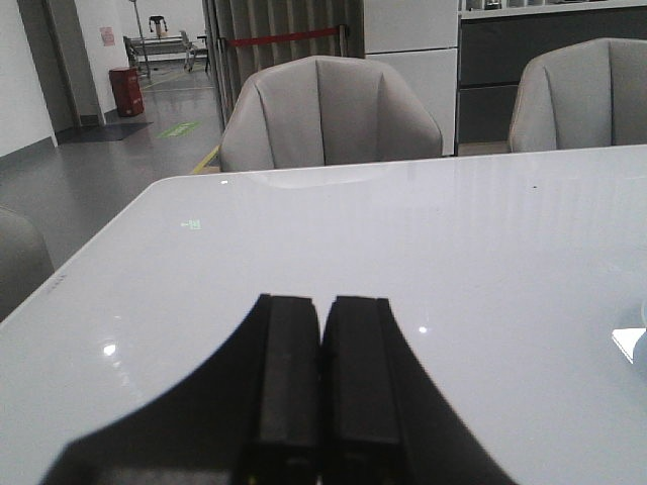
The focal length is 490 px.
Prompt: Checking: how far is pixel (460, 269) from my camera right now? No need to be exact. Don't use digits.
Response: fifty-two centimetres

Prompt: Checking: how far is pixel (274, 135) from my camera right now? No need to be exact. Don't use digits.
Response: one hundred thirteen centimetres

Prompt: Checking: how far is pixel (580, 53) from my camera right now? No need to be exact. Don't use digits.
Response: one hundred four centimetres

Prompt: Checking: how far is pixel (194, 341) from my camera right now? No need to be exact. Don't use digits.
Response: forty-four centimetres

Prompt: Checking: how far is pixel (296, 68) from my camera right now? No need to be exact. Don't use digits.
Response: one hundred fifteen centimetres

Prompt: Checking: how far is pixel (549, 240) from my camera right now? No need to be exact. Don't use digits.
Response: fifty-six centimetres

